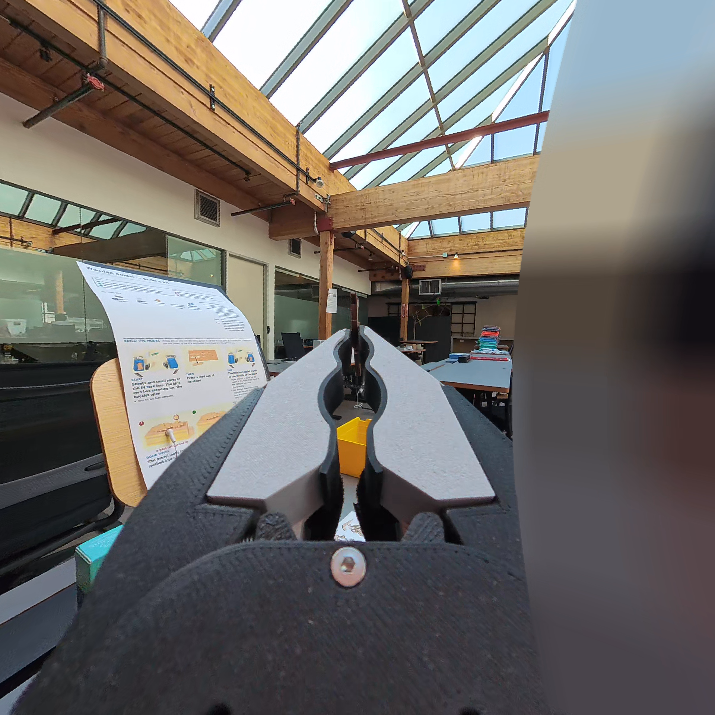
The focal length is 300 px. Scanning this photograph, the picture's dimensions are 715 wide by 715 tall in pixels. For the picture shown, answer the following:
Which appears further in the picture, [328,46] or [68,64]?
[328,46]

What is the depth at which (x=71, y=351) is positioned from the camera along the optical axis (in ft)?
11.03

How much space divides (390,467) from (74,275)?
4.65 metres

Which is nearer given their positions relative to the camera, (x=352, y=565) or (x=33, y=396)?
(x=352, y=565)

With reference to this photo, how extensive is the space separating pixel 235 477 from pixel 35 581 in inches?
26.77

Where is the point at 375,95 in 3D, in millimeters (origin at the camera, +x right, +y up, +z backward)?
(281, 4154, -4763)

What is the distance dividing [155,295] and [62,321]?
3.90m

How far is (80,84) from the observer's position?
9.814 feet

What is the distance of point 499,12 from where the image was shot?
4242mm

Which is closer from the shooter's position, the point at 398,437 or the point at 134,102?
the point at 398,437

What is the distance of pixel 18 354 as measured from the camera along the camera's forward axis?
3024mm

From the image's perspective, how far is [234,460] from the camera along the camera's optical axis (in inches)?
2.86

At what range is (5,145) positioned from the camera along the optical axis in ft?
9.02

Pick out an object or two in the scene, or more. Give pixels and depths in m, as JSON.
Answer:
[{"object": "wooden board", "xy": [112, 433], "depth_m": 0.439}, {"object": "printed instruction sheet", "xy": [174, 367], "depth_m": 0.537}, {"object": "yellow bin", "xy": [352, 448], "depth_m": 0.793}]

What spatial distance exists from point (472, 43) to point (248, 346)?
6.39 meters

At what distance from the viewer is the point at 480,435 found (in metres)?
0.08

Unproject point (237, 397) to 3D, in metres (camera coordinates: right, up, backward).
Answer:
(-0.253, -0.085, -0.634)

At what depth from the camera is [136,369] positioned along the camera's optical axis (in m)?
0.48
